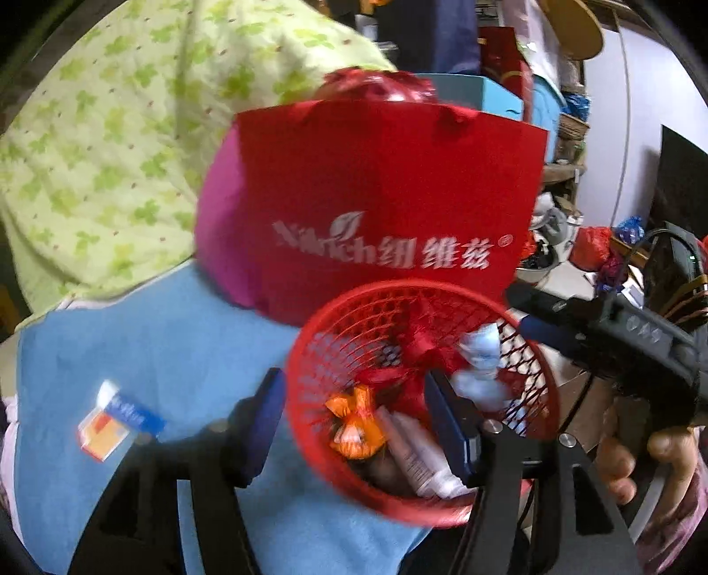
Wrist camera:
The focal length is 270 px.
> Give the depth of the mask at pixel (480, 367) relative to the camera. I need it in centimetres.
21 cm
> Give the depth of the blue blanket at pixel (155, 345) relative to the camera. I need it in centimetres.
40 cm
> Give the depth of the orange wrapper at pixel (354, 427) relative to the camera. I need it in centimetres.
23 cm
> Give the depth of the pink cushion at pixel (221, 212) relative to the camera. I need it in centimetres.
41 cm
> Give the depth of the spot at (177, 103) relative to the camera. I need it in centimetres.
58 cm
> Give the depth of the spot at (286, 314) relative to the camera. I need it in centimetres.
41 cm
